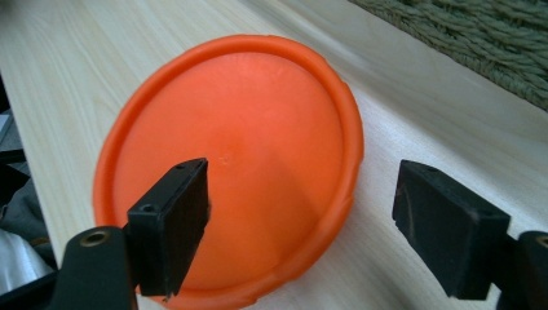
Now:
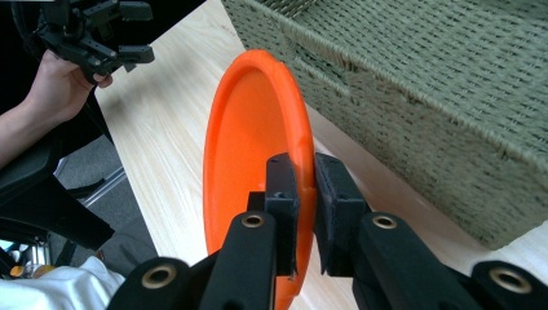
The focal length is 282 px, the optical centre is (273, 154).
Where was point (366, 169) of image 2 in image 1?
[373, 40]
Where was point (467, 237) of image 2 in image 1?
out of view
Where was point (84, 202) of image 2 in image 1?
hidden
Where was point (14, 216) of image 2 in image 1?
out of view
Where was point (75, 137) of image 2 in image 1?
hidden
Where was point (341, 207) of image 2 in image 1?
on the gripper
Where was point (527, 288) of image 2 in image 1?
on the gripper
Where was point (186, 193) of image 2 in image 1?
[89, 106]
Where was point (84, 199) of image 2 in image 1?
hidden
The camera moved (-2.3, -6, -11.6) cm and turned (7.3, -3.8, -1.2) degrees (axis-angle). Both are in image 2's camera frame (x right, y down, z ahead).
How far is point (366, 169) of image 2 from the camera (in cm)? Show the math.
Same point in image 1: (373, 40)
Lens distortion: small
Without the rotation = (373, 40) rotated by (-7.3, 3.8, 1.2) degrees = (392, 80)
Disparity in y = 80 - 169 = -89 px
Pixels from centre = 80 - 154 = -74 px
Depth = (focal length * move down - pixels from centre * move ahead) / disparity = (282 * (-6) - (-74) * (-11.6)) / (-89) = (-1692 - 858.4) / (-89) = -2550.4 / (-89) = 28.7 cm
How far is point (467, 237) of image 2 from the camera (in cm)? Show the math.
Same point in image 1: out of view, so can't triangulate
Estimated depth ≈ 22.7 cm
